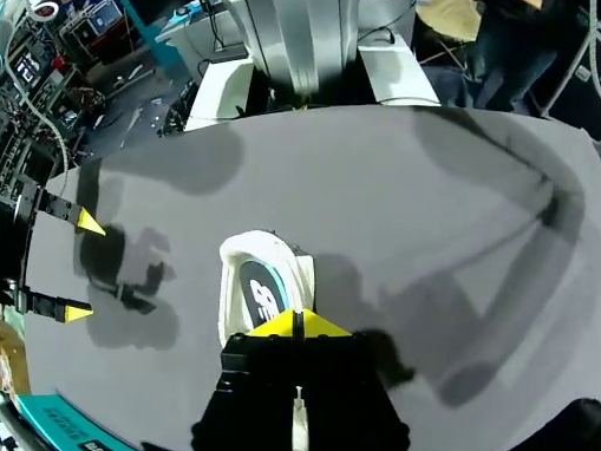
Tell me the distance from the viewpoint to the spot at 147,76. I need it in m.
1.886 metres.
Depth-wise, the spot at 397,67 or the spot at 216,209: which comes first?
The spot at 216,209.
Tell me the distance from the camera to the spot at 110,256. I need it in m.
0.358 metres.
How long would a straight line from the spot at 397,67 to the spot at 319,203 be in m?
0.696 metres.
